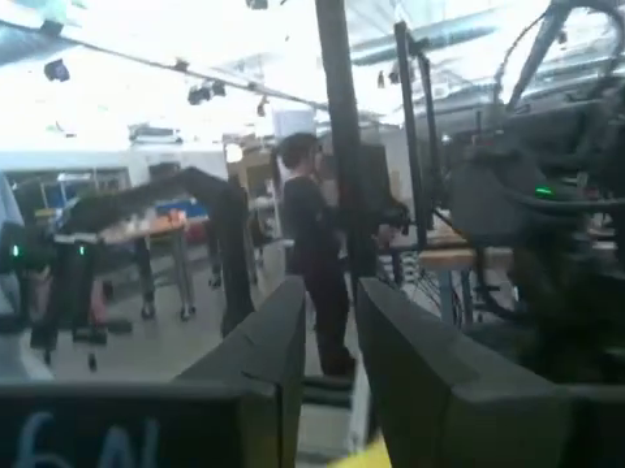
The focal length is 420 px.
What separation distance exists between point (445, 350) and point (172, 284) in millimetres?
5084

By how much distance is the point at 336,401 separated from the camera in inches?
30.05

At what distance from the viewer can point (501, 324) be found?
32.0cm

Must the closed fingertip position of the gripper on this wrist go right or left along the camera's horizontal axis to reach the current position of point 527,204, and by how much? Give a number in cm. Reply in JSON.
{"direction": "right", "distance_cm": 15.2}

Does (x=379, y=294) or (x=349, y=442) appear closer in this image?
(x=379, y=294)

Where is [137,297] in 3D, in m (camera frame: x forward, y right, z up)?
(4.612, -1.962, -0.707)

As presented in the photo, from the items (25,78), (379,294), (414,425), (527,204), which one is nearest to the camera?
(414,425)

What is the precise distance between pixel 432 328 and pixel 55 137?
500.9cm

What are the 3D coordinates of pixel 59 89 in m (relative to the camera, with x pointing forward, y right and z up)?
(4.168, -2.612, 1.499)

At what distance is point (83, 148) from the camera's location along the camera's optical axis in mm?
4340

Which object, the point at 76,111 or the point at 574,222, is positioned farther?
the point at 76,111

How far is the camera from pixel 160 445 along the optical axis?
3.4cm

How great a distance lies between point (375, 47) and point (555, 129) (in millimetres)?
4428

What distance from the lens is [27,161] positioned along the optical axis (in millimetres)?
4037

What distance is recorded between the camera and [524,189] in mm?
317

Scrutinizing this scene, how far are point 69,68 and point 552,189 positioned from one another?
4.880 metres

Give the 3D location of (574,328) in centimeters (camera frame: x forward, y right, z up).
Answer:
(32.0, 19.1, -6.9)

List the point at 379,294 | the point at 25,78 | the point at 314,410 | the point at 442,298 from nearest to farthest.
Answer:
the point at 379,294 < the point at 314,410 < the point at 442,298 < the point at 25,78

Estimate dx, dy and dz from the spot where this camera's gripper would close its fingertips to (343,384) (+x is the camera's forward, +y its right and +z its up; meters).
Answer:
(0.670, 0.052, -0.257)

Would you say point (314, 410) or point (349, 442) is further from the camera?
point (314, 410)

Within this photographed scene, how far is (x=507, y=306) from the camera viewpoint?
326 millimetres

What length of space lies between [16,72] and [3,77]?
5.07 inches

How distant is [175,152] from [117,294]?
68.33 inches

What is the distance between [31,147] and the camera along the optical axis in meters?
4.059

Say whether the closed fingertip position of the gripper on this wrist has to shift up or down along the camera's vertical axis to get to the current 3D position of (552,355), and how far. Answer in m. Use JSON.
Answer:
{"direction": "down", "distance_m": 0.072}

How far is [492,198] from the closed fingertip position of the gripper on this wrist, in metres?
0.260

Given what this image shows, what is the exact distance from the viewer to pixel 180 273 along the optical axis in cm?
487.1
